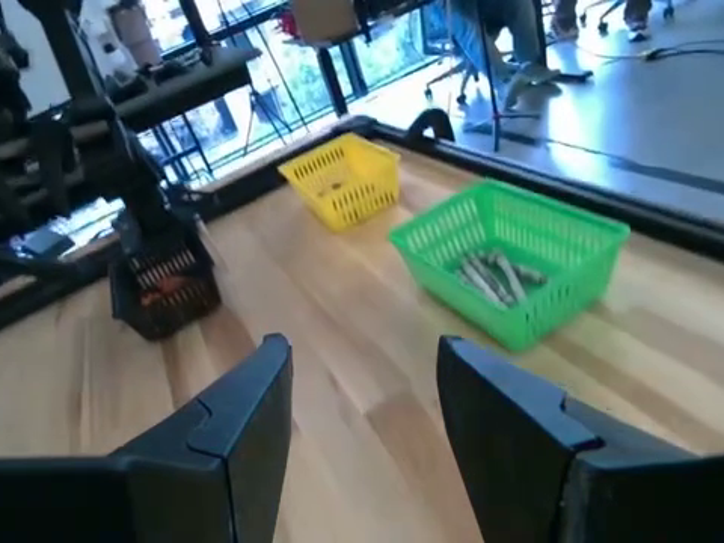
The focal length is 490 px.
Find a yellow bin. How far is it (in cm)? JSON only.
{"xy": [344, 163], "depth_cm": 68.4}
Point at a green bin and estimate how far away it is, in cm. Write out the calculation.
Position in the image: (552, 239)
Edge pixels: (409, 221), (595, 298)
Size in pixels = sqrt((595 - 409)**2 + (298 - 221)**2) = 201 px
Physical size ~ 15.8 cm
Depth = focal length * physical size / size in pixels = 490 * 15.8 / 201 = 38.5 cm
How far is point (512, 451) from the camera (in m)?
0.073
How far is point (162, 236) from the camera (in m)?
0.618
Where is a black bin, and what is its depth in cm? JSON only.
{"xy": [147, 278], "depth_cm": 61.7}
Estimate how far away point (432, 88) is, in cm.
352.9
